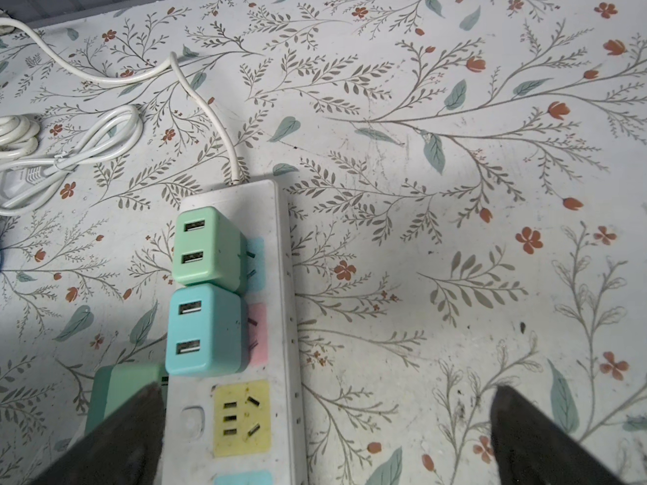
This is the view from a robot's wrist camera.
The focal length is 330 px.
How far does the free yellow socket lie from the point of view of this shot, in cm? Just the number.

19.9

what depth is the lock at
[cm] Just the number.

lock not visible

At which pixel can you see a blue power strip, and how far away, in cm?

not found

